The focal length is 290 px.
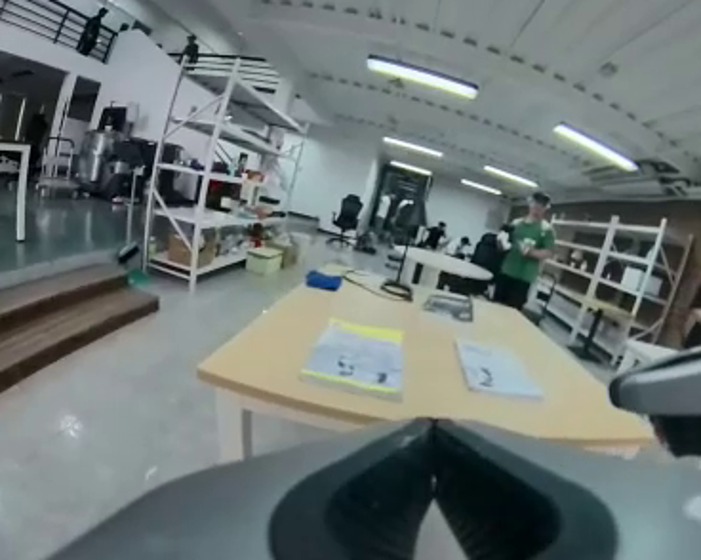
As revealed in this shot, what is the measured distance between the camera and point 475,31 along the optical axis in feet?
6.143

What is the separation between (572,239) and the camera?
428.5cm

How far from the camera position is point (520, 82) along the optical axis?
208.0 centimetres

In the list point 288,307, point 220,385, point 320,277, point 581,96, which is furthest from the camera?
point 581,96

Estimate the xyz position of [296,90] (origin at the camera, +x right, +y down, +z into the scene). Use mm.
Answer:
(-939, -2842, 4022)

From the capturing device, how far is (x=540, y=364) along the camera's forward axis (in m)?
0.711

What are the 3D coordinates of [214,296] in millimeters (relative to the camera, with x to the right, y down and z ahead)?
(-1193, 139, 2529)

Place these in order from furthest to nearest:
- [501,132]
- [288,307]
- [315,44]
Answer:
[501,132], [315,44], [288,307]

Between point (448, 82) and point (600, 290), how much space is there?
12.296ft

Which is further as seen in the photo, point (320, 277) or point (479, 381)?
point (320, 277)

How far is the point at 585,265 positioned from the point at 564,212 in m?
1.818

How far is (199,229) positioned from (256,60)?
5.726 meters

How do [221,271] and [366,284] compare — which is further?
[221,271]

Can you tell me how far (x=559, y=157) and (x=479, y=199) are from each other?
5.614 feet

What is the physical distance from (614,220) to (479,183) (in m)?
2.631

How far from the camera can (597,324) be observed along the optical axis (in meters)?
2.655

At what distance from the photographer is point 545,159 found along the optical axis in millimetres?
3993

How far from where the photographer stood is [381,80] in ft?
11.772

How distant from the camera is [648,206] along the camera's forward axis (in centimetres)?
276.8

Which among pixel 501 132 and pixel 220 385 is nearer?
pixel 220 385

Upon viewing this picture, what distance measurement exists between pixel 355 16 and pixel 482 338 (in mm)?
3049

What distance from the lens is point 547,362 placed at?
2.393 ft

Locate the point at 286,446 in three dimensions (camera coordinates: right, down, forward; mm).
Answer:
(-306, 724, 1197)
